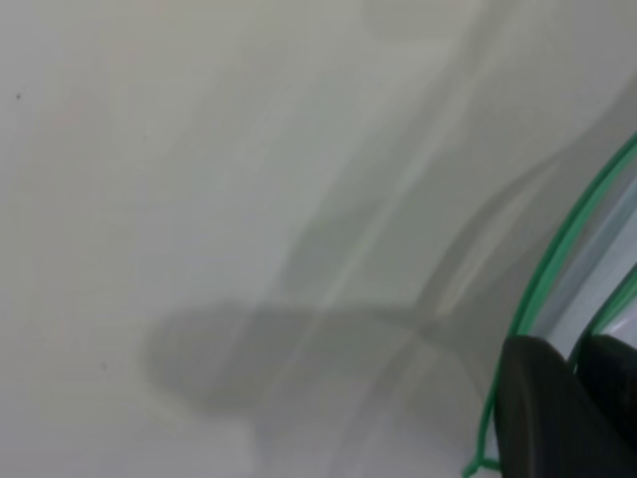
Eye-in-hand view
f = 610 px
Input: How far do you reckon the point at column 276, row 460 is from the point at column 158, row 460 in mm? Return JSON.
Output: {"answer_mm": 38}
Input: please estimate depth for the point at column 523, row 370
(in mm) Return JSON.
Output: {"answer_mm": 108}
Input: How far is it from the point at column 520, row 453 over to the point at column 65, row 437 in mm? Return JSON.
Output: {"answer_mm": 162}
Input: Please compute the straight-line distance between the point at column 523, row 370 and the point at column 423, row 404. (in mm) Return JSON.
Output: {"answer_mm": 100}
